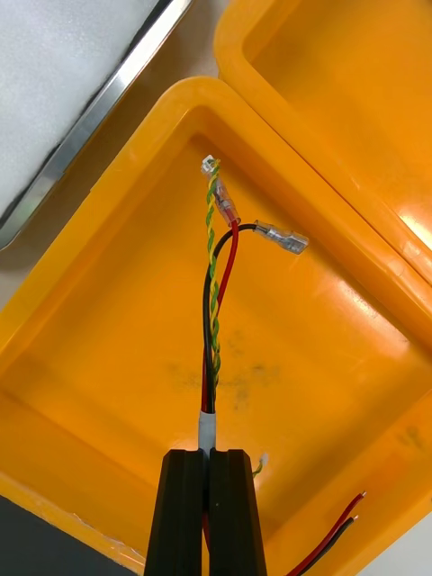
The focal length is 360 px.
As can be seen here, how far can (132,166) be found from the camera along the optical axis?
0.645 ft

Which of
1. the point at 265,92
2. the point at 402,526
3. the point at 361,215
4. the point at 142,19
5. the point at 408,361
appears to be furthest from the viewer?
the point at 408,361

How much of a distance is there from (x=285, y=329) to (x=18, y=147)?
24.4cm

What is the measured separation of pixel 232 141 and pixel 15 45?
0.523ft

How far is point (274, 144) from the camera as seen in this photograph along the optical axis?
197 mm

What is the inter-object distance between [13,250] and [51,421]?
5.91 inches

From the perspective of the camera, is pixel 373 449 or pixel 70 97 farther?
pixel 373 449

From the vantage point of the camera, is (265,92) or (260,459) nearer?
(265,92)

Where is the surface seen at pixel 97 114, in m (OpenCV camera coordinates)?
(-0.074, -0.115, 0.235)

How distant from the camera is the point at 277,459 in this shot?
1.084ft

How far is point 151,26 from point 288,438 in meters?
0.336

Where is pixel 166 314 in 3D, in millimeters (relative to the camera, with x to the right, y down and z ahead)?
(-33, 22, 288)

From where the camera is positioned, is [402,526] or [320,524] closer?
[402,526]

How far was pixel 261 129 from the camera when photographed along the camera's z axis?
195mm

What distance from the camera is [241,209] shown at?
270 mm

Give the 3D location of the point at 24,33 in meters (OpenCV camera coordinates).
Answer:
(-0.120, -0.167, 0.230)

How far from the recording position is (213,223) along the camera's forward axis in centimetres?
27.1

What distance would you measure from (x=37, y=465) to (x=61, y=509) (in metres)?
0.038

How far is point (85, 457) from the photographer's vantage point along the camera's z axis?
30.7cm

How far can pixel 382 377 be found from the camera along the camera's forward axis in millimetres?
313

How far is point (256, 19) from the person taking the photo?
0.596ft

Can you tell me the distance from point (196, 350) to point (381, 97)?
0.236m

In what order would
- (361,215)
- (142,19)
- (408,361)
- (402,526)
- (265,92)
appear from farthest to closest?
(408,361)
(402,526)
(142,19)
(361,215)
(265,92)
